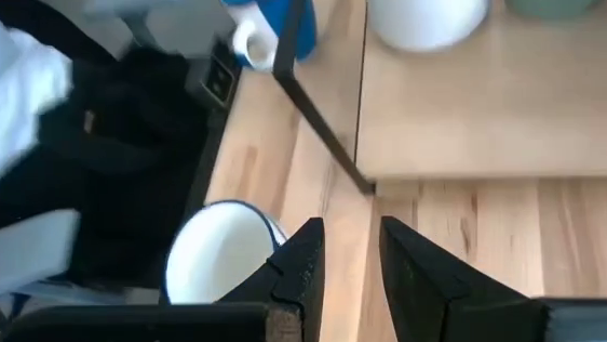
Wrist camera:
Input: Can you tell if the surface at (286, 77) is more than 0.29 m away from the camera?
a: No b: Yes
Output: a
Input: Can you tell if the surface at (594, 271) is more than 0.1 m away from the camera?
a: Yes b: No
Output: a
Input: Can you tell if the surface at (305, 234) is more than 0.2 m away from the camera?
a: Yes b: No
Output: b
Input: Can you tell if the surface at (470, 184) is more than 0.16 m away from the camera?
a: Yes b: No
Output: a
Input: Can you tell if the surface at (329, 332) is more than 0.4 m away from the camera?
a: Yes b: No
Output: b
